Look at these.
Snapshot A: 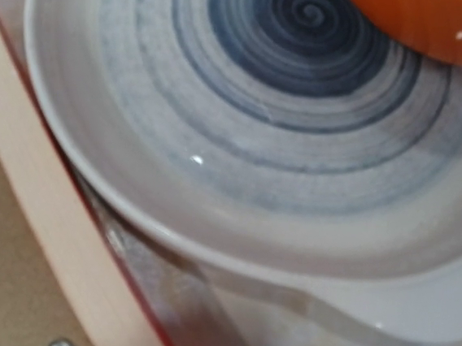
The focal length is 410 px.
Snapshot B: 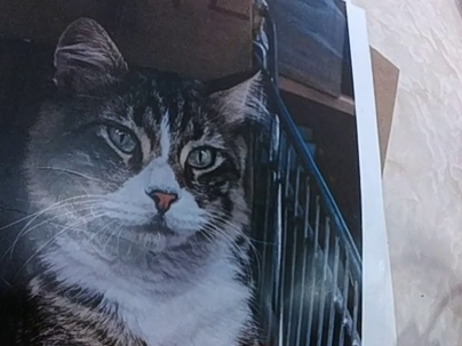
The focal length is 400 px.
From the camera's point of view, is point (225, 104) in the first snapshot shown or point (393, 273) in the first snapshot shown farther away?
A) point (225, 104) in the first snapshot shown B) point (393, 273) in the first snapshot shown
A) point (225, 104) in the first snapshot shown
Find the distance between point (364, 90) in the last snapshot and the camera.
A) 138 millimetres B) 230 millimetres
B) 230 millimetres
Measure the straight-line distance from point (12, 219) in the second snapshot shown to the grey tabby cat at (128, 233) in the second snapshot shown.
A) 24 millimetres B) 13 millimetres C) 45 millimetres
C) 45 millimetres
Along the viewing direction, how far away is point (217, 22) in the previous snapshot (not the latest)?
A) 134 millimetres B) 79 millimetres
A) 134 millimetres
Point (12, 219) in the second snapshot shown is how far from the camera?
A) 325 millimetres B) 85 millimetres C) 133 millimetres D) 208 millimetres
C) 133 millimetres
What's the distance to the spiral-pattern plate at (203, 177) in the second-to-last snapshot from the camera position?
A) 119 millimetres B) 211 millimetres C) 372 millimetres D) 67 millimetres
A) 119 millimetres
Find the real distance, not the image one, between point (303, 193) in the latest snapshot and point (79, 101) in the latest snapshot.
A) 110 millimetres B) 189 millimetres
A) 110 millimetres
